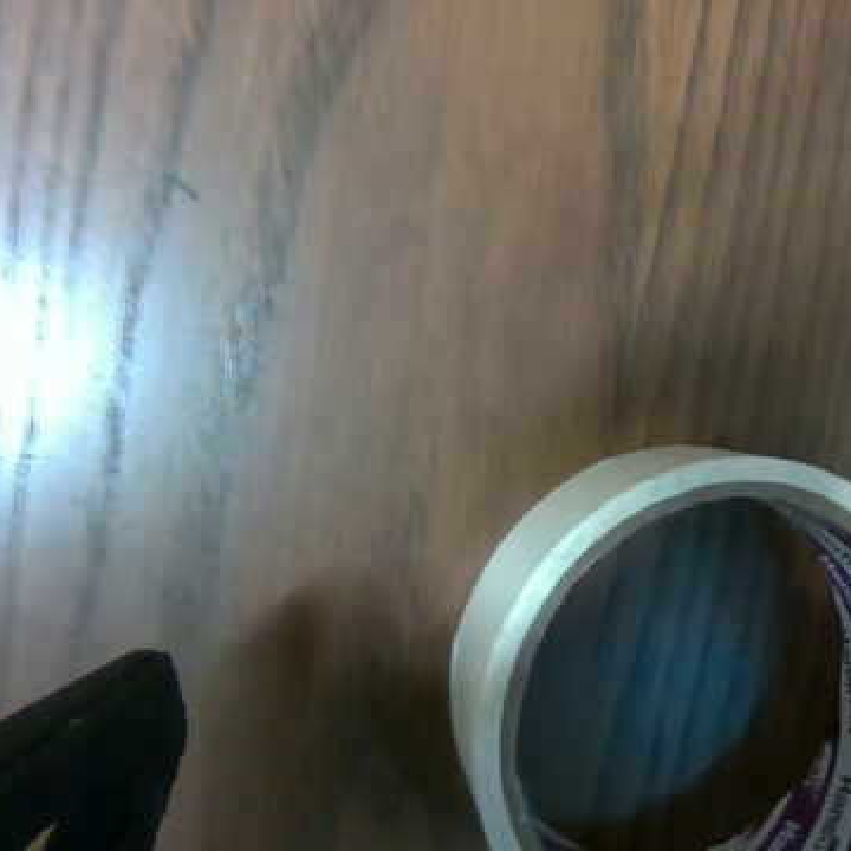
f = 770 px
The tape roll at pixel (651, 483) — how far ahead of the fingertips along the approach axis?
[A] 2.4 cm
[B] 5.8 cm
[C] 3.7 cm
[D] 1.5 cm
[C] 3.7 cm
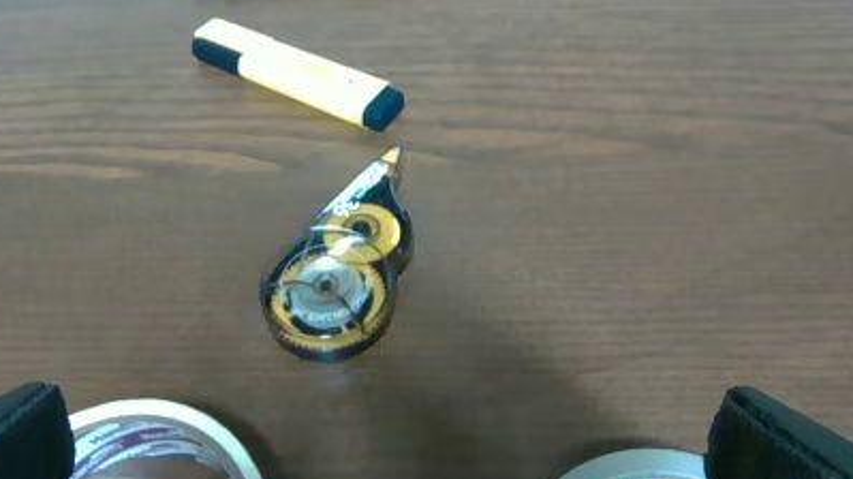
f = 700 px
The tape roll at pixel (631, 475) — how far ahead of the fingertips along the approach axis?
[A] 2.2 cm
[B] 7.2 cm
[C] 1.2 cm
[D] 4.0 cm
[B] 7.2 cm
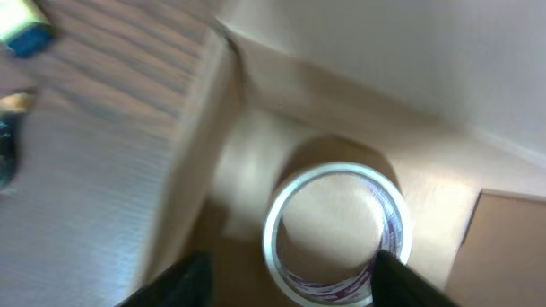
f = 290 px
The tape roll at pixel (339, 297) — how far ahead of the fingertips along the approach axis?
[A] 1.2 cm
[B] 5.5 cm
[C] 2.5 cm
[B] 5.5 cm
